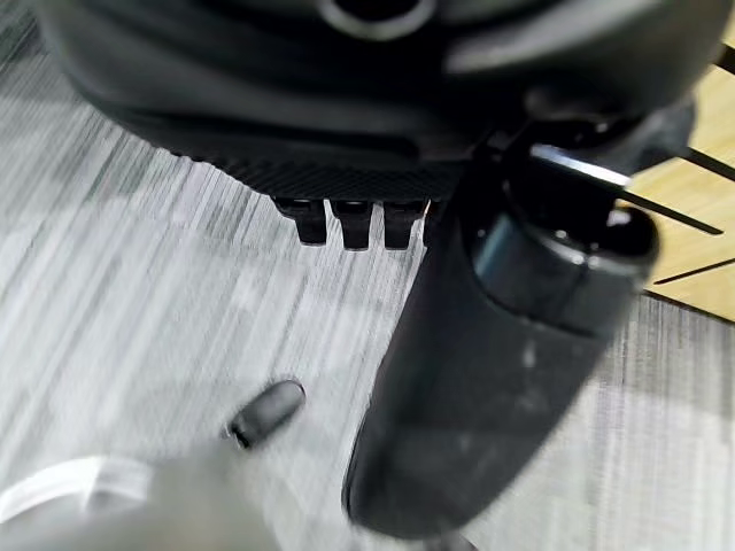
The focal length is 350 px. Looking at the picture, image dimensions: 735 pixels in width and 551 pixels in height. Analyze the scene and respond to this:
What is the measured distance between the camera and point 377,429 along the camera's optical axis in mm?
71

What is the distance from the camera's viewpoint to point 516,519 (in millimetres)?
609

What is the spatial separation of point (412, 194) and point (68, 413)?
0.68 m

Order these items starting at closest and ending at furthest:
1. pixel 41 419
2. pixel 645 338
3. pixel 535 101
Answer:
1. pixel 535 101
2. pixel 41 419
3. pixel 645 338

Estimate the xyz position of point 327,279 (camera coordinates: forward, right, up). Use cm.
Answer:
(63.2, -10.5, 1.6)

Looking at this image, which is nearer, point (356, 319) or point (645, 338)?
point (356, 319)

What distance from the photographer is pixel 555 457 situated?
25.58 inches

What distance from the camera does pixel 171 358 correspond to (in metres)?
0.56

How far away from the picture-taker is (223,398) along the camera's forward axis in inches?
21.80

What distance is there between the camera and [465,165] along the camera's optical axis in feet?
0.20

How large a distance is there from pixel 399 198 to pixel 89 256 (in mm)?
690

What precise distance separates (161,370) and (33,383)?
17.7 centimetres

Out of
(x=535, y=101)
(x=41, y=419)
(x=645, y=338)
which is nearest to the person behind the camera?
(x=535, y=101)

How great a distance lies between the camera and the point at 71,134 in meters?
0.61

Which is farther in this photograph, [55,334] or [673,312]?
[673,312]

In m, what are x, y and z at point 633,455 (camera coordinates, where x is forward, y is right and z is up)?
(0.685, 0.489, -0.330)

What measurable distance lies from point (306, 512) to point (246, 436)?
0.492 feet

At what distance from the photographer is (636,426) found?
0.70 m

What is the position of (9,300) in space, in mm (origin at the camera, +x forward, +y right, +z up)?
(533, -587, -19)

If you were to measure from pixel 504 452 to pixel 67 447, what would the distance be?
68.3 cm

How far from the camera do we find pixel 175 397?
54.2 centimetres

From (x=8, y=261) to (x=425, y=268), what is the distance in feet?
2.55
